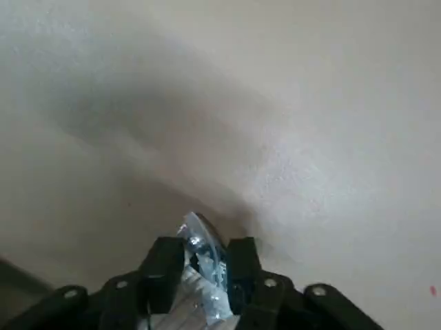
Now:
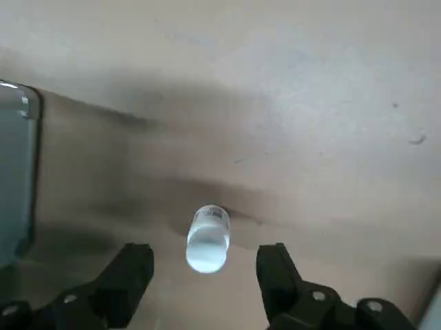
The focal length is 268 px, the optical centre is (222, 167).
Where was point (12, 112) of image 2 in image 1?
out of view
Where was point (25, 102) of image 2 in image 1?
out of view
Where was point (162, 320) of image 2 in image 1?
out of view
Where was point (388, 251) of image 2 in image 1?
out of view
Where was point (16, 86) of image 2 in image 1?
out of view
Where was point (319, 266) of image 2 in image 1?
out of view
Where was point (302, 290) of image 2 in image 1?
on the gripper
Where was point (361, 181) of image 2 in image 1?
out of view
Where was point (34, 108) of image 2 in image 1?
out of view
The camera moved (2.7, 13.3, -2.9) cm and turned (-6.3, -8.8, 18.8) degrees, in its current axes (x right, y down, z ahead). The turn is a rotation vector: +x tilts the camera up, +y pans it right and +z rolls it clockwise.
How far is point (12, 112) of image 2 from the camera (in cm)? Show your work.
In image 1: out of view, so can't triangulate
Depth by eye ≈ 19.8 cm
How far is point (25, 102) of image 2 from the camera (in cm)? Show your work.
In image 1: out of view, so can't triangulate
Depth by eye ≈ 21.0 cm
